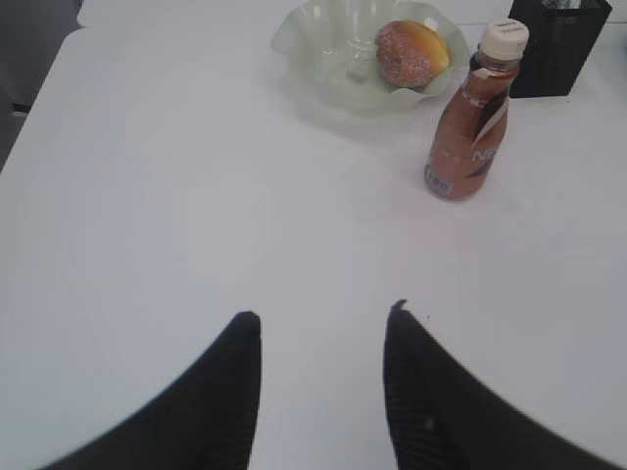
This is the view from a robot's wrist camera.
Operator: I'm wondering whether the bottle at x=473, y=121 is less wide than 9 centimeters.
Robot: yes
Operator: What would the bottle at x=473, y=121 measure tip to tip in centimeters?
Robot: 16.4 centimeters
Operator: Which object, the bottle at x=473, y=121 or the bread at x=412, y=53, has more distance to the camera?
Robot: the bread
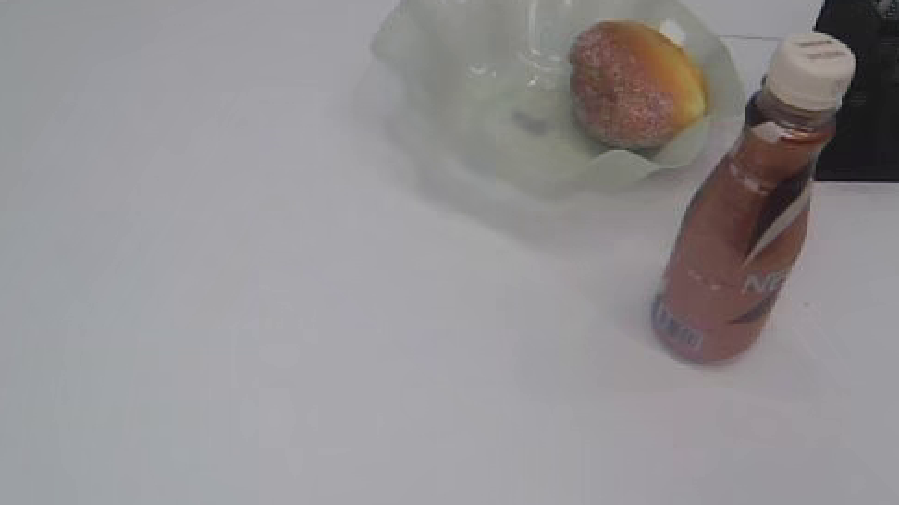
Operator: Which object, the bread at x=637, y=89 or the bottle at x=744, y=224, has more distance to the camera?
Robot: the bread
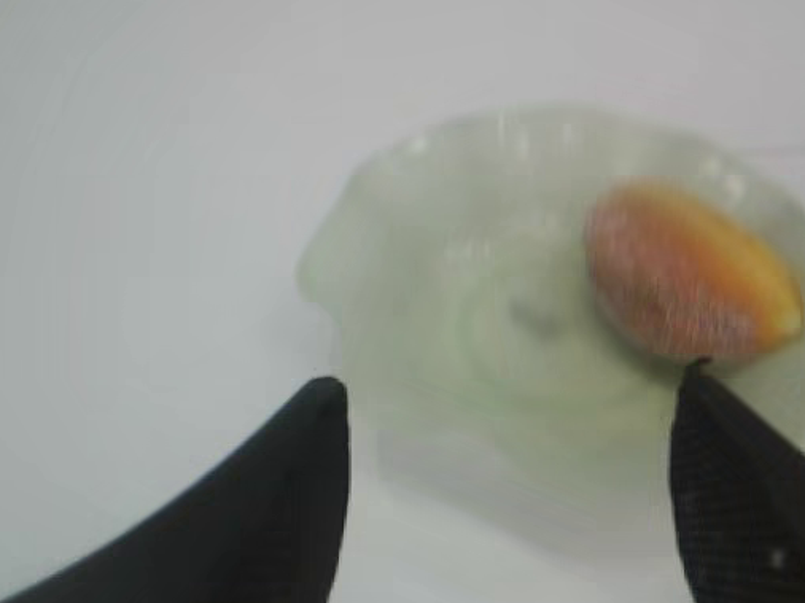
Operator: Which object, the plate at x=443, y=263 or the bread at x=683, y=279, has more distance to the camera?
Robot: the plate
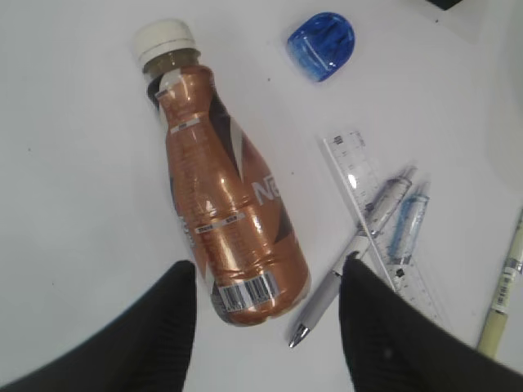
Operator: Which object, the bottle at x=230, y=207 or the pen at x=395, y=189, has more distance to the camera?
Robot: the pen
